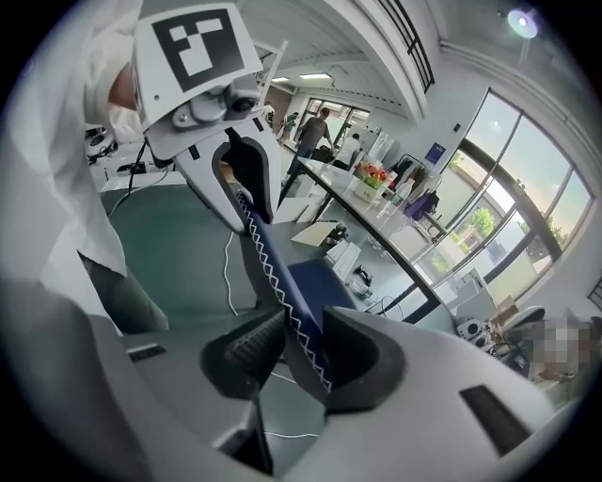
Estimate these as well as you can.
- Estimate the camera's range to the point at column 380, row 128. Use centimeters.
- 279.4 centimeters
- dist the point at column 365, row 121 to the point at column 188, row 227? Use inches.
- 192.8 inches
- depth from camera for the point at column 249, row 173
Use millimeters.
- 148 millimeters
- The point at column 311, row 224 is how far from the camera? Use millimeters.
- 1689 millimeters
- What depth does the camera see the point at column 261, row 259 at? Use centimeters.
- 12.2 centimeters
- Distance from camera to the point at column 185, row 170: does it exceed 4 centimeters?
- yes
